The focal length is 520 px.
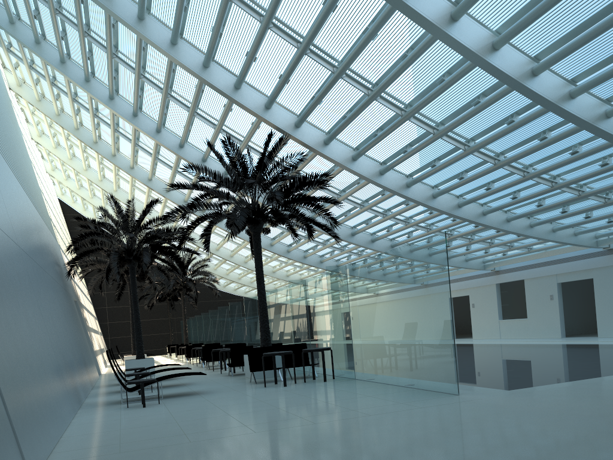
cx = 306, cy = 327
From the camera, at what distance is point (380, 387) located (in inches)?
404

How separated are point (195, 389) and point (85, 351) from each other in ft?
22.2

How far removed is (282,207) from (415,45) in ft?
17.2

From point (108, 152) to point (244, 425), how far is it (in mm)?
21523

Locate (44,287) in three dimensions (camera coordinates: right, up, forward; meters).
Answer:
(-5.83, 0.89, 11.61)

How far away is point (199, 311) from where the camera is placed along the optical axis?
4437cm

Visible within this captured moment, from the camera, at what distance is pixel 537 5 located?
8517 mm

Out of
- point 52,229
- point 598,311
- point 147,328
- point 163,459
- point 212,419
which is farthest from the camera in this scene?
point 147,328

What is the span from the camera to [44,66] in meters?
19.6

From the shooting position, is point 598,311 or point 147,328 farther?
point 147,328

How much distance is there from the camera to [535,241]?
781 inches

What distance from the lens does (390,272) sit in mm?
10143

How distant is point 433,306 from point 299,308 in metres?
6.27

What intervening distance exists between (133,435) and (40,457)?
5.09 feet

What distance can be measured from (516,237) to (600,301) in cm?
394

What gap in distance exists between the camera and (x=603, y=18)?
8.69 meters

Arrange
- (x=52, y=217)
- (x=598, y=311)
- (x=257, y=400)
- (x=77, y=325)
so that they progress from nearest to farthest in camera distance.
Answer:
1. (x=257, y=400)
2. (x=77, y=325)
3. (x=598, y=311)
4. (x=52, y=217)

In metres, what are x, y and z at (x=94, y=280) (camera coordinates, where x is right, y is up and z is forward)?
(-9.66, 2.15, 23.76)

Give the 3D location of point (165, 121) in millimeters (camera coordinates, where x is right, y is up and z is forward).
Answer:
(-5190, 7576, 19215)

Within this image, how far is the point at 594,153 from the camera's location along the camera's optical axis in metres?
11.8

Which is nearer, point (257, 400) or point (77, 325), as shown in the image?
point (257, 400)

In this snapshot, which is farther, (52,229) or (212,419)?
(52,229)

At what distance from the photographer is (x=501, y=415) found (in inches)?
255
